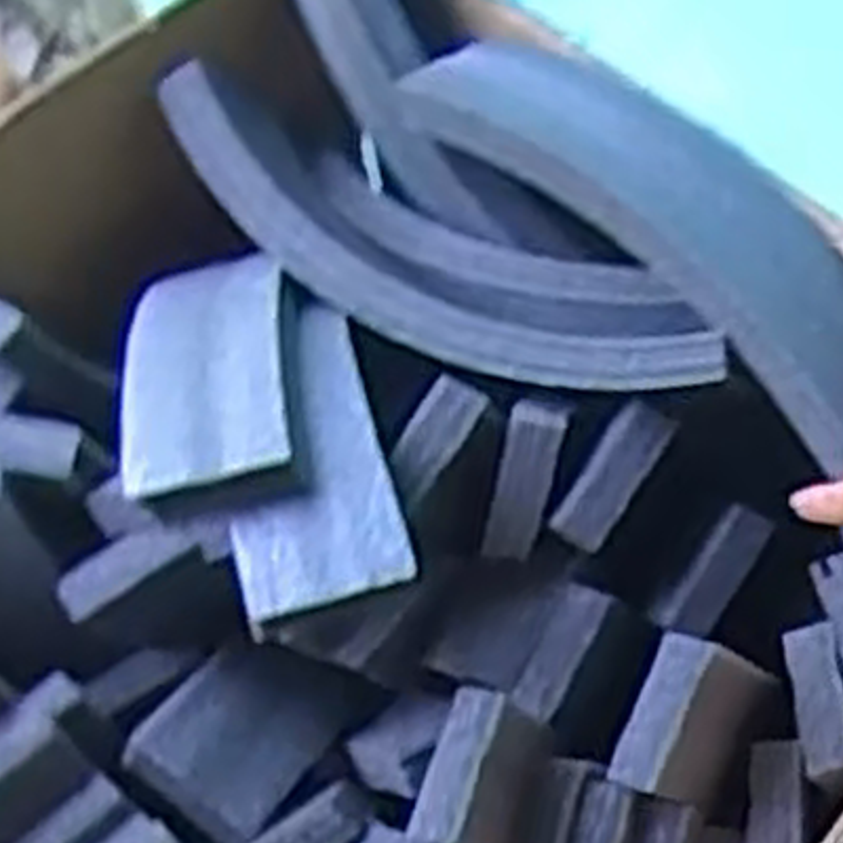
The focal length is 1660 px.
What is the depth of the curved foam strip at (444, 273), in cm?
82.1
